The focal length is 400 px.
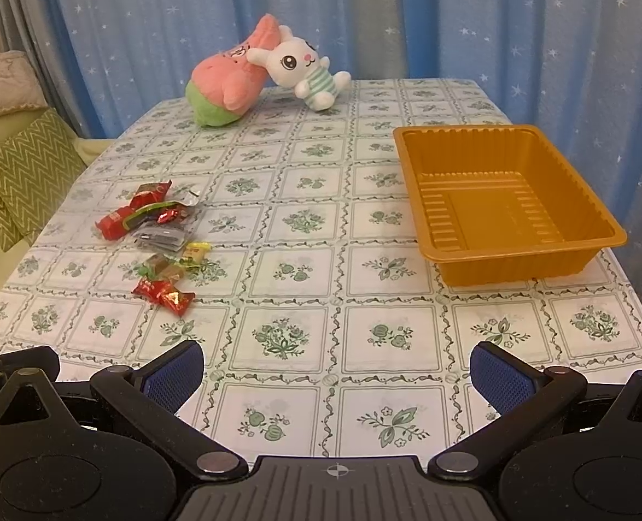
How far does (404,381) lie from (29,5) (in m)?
1.725

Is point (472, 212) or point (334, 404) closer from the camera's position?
point (334, 404)

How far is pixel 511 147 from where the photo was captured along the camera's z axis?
524 mm

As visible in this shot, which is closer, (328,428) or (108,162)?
(328,428)

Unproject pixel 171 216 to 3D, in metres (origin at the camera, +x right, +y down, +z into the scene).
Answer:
(-0.190, -0.055, 0.499)

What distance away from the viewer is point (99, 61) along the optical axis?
1216 millimetres

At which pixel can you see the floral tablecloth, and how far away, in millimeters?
[316,262], 445 millimeters

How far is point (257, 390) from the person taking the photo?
334mm

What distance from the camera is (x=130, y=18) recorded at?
1.048m

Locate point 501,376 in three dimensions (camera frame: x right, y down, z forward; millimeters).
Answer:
(50, 33, 103)

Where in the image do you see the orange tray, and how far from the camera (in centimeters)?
(508,202), 49.0 centimeters

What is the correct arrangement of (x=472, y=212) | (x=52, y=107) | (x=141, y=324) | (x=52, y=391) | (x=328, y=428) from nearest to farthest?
1. (x=52, y=391)
2. (x=328, y=428)
3. (x=141, y=324)
4. (x=472, y=212)
5. (x=52, y=107)

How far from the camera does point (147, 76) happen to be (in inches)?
46.59

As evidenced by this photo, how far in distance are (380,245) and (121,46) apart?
124.1 centimetres

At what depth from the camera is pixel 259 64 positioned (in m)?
0.705

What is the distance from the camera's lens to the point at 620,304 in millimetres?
342

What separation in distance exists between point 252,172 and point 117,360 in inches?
13.66

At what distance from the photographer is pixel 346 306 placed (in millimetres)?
394

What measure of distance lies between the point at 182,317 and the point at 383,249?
0.227 m
